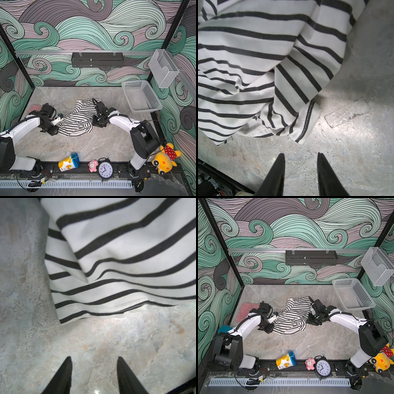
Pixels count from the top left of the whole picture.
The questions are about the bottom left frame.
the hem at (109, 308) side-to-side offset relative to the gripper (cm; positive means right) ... 1.9
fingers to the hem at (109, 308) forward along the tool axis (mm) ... 51
